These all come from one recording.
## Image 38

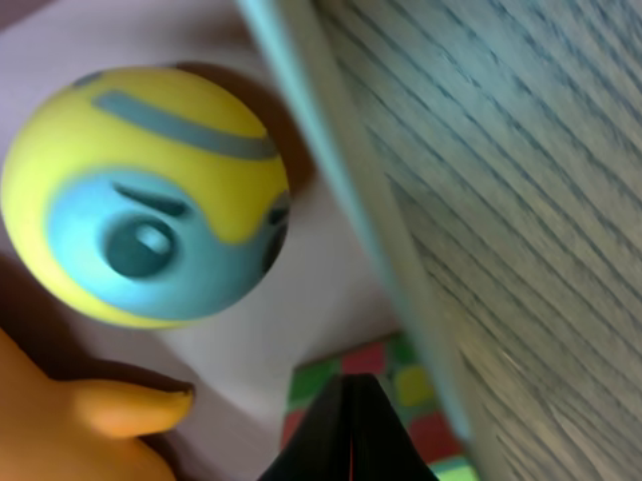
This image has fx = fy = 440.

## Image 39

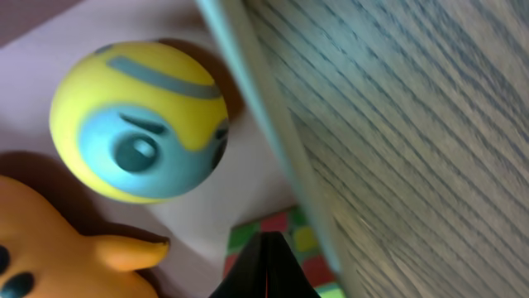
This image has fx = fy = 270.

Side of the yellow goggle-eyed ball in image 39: left.
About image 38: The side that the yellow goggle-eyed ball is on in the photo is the left.
